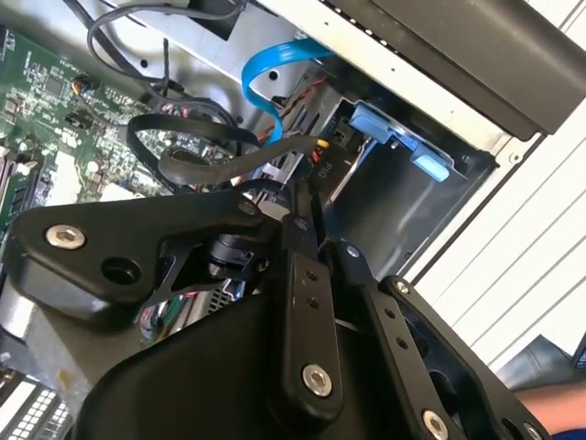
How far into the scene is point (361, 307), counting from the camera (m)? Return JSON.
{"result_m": 0.097}

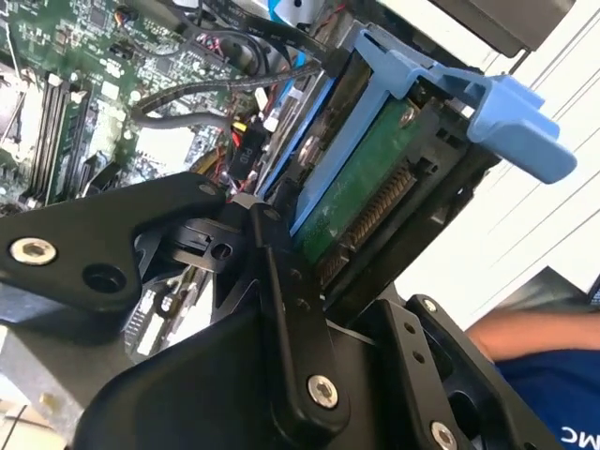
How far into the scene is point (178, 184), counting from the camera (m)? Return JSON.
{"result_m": 0.105}

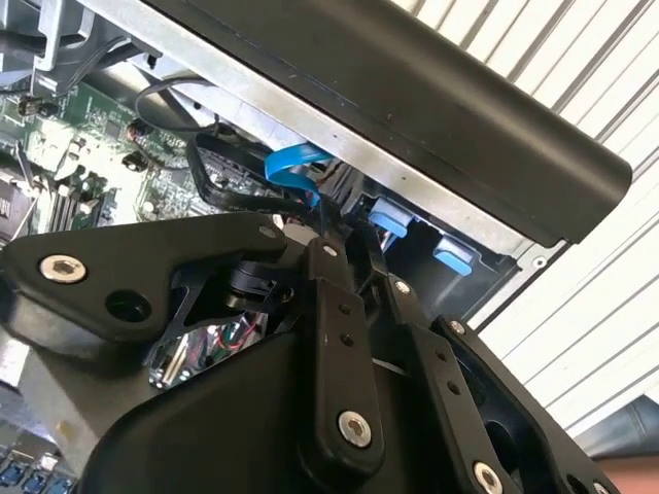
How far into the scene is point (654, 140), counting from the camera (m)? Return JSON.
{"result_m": 0.275}

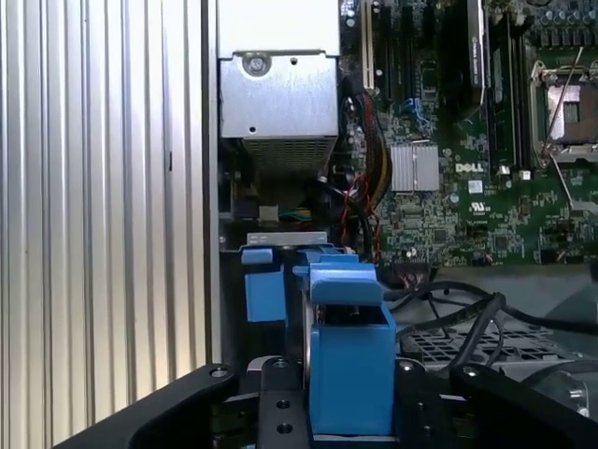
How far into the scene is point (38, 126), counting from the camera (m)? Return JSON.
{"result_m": 0.352}

